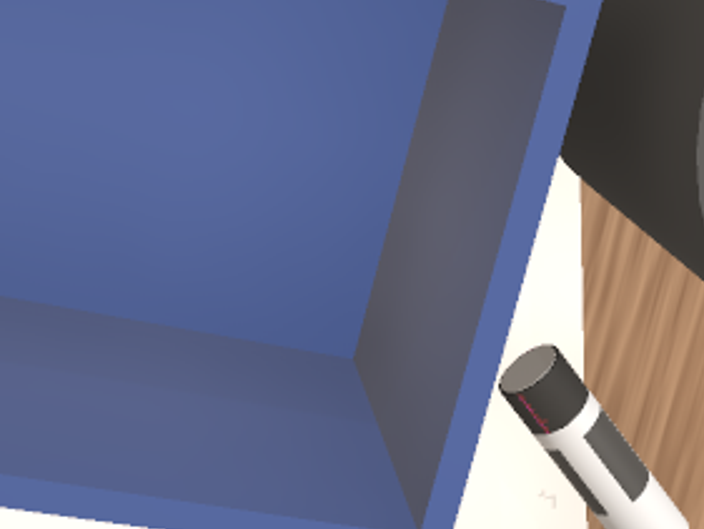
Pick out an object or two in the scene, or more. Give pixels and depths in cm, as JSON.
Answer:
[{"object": "bin", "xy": [81, 166], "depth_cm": 25.8}, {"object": "battery", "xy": [595, 457], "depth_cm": 27.8}]

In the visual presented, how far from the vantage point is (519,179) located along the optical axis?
195 millimetres

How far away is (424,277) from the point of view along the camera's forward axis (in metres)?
0.24

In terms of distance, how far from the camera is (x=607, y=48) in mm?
216

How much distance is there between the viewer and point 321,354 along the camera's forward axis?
0.28 m
